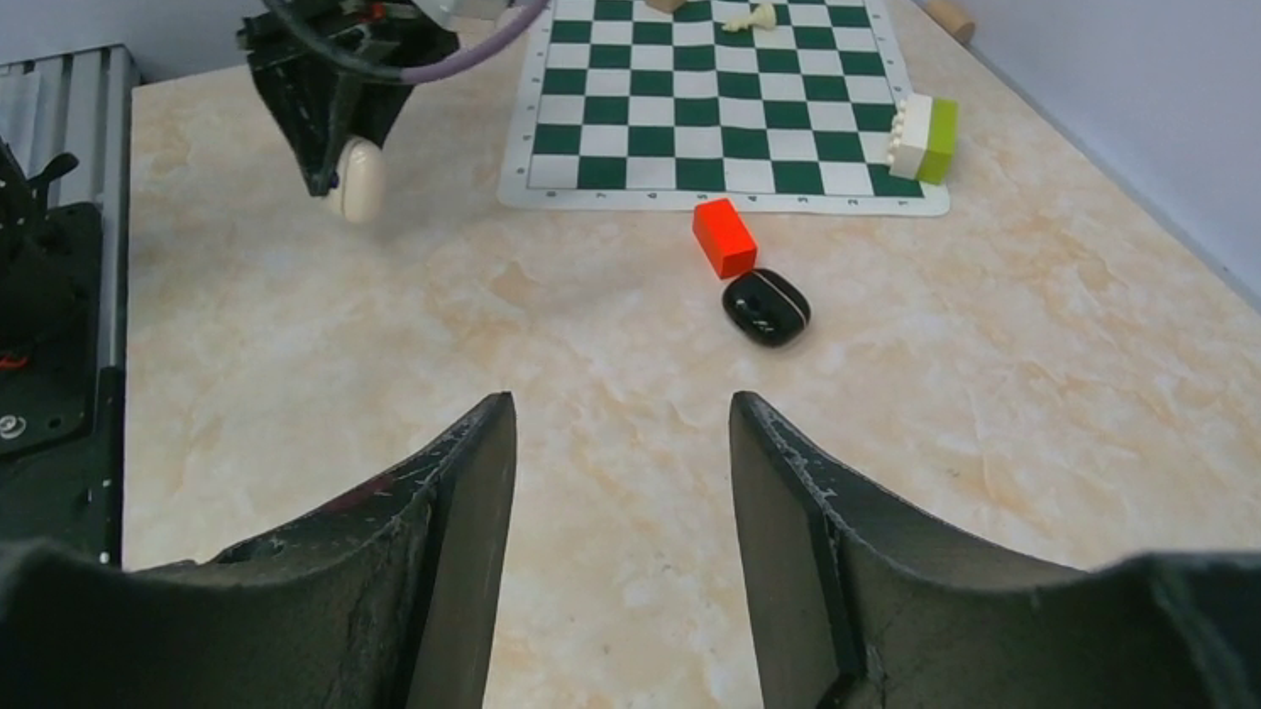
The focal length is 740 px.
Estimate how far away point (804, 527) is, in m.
0.084
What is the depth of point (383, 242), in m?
0.514
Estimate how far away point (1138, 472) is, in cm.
41.8
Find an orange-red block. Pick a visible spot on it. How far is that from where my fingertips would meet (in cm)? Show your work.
Where the fingertips would meet: at (624, 409), depth ≈ 14.9 cm
Orange-red block: at (720, 230), depth ≈ 49.0 cm
Ahead = object depth - fingertip depth = 49.0 - 14.9 = 34.1 cm
Right of the fingertips ≈ 5.5 cm
Down from the fingertips ≈ -7.2 cm
Straight-line distance = sqrt(ahead^2 + right^2 + down^2) = sqrt(34.1^2 + 5.5^2 + (-7.2)^2) = 35.3 cm
